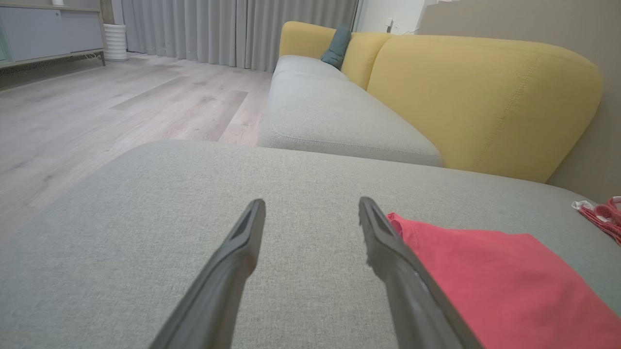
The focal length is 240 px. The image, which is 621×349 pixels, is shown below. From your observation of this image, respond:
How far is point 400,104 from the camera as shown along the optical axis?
1119 mm

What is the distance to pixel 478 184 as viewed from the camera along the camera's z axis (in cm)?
46.1

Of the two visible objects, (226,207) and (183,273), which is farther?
(226,207)

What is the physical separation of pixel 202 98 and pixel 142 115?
0.58m

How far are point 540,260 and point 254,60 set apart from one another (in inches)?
152.11

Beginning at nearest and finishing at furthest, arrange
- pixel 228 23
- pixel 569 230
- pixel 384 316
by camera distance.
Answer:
pixel 384 316, pixel 569 230, pixel 228 23

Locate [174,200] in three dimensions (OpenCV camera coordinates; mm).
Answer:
(-166, 20, 289)

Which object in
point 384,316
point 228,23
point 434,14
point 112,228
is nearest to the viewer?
point 384,316

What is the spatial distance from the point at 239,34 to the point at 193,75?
1.19 meters

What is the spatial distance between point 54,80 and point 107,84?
1.238ft

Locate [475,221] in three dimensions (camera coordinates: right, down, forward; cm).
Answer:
(23.7, 5.3, 33.5)

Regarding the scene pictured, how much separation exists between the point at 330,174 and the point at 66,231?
334mm

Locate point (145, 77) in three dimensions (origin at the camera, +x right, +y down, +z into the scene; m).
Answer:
(-1.548, -1.014, 2.172)

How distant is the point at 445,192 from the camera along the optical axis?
0.40m

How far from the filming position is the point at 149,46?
317.7 cm

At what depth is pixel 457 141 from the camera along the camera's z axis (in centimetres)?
73.3

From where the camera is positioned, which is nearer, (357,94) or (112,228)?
(112,228)

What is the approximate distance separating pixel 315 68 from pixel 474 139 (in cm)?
140.4

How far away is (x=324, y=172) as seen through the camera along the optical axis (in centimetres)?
39.9

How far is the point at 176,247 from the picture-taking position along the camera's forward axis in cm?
23.1

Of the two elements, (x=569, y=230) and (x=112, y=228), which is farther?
(x=569, y=230)

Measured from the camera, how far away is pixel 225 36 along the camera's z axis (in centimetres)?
321.8

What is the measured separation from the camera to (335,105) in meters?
0.85
